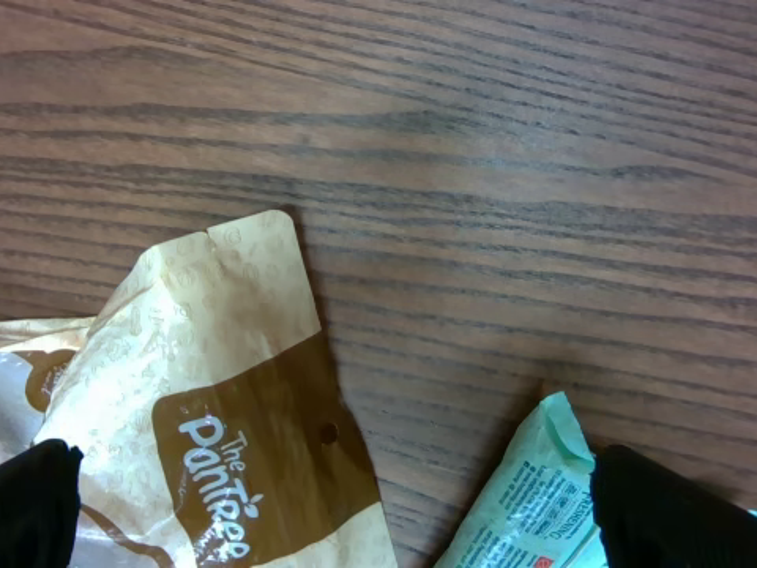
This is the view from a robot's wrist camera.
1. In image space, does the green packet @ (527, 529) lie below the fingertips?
yes
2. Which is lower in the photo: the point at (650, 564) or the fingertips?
the point at (650, 564)
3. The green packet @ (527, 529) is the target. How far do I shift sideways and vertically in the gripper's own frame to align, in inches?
right by 2.2 inches, down by 2.5 inches
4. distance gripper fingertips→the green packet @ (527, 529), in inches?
3.7 inches
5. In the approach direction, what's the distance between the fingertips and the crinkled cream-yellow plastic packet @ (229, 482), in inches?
1.8 inches
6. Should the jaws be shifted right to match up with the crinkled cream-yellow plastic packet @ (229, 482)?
no
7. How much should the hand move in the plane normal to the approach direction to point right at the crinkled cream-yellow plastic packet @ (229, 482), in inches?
left by 1.5 inches, down by 2.0 inches
